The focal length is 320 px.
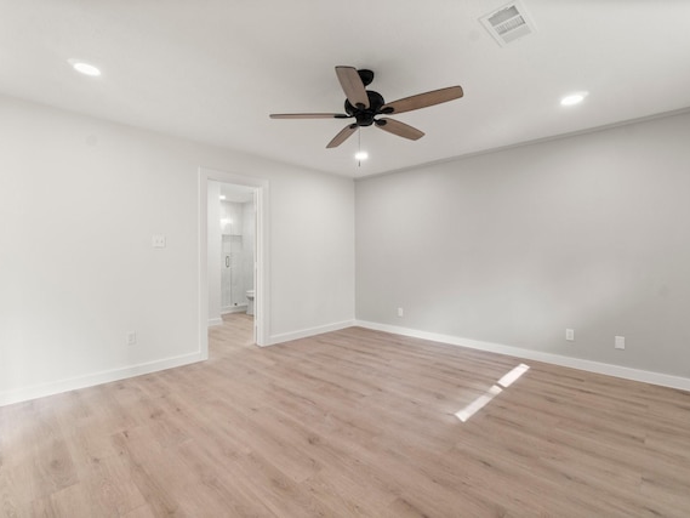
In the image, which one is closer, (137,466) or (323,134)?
(137,466)

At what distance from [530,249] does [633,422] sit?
2049mm

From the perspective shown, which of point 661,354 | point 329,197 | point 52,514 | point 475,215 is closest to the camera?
point 52,514

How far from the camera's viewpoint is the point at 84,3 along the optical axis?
177 centimetres

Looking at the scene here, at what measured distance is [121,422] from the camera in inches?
96.9

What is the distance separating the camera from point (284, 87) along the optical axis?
2649 millimetres

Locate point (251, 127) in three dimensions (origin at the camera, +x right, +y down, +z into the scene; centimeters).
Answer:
(-100, -141, 349)

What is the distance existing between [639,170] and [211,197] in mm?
6148

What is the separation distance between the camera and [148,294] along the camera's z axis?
355cm

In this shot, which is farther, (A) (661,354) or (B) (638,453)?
(A) (661,354)

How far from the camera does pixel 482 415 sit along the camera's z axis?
2573 millimetres

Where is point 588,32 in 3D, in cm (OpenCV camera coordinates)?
(152, -141, 202)

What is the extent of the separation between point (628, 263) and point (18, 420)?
5633mm

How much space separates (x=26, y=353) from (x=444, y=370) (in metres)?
3.99

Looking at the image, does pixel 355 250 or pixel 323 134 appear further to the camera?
pixel 355 250

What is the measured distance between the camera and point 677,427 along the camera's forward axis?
7.81 ft

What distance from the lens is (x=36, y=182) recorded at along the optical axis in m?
2.91

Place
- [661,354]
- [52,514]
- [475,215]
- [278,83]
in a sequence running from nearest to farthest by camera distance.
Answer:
[52,514] < [278,83] < [661,354] < [475,215]

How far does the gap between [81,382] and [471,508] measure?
3484 millimetres

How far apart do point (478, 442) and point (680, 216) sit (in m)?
2.98

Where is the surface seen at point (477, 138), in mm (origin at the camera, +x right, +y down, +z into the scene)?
(1573, -1429, 3867)

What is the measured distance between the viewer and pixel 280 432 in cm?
233

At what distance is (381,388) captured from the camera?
3.11 metres
